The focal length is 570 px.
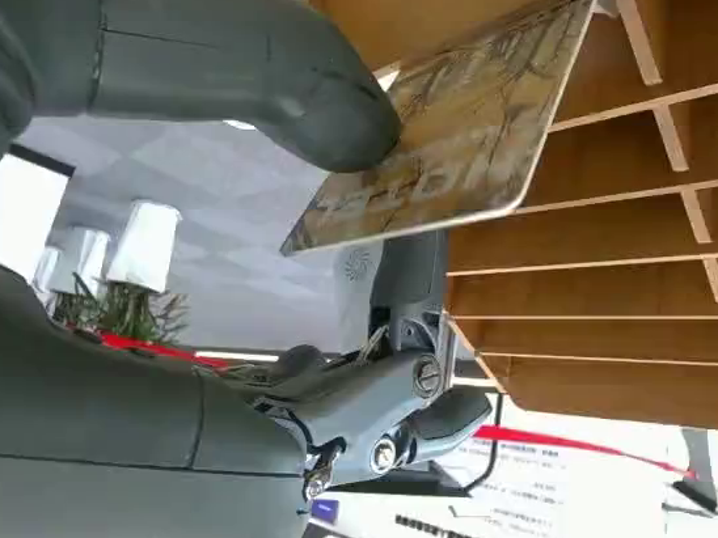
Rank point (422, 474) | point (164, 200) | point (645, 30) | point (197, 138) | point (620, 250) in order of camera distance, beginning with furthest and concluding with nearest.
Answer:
1. point (164, 200)
2. point (197, 138)
3. point (422, 474)
4. point (620, 250)
5. point (645, 30)

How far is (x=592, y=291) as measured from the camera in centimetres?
19.6

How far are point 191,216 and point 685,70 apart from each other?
3.154 metres

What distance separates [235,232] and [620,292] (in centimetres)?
320.5

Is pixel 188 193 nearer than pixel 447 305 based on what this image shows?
No

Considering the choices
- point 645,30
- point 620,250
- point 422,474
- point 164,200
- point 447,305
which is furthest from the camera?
point 164,200

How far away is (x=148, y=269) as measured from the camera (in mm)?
2894

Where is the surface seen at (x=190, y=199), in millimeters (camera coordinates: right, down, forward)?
(-840, -349, 2847)

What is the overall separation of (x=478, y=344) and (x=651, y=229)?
10.1 centimetres

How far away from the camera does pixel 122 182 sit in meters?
2.738

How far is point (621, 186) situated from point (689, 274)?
0.163ft

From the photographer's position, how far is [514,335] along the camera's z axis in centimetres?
23.9

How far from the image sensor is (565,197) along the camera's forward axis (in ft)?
0.523

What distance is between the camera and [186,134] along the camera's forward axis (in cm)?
210.7

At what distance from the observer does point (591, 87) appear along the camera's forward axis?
5.42 inches

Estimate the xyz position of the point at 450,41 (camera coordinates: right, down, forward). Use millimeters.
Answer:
(23, -58, 142)

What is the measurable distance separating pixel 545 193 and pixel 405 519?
263.10 inches

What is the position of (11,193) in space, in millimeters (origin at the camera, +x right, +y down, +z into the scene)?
(-1613, -354, 2638)

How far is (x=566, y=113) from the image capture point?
0.140 m

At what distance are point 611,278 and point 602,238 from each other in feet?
0.085

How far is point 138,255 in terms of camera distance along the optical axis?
288.3 cm

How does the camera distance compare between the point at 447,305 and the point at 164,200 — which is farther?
the point at 164,200

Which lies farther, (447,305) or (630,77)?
(447,305)
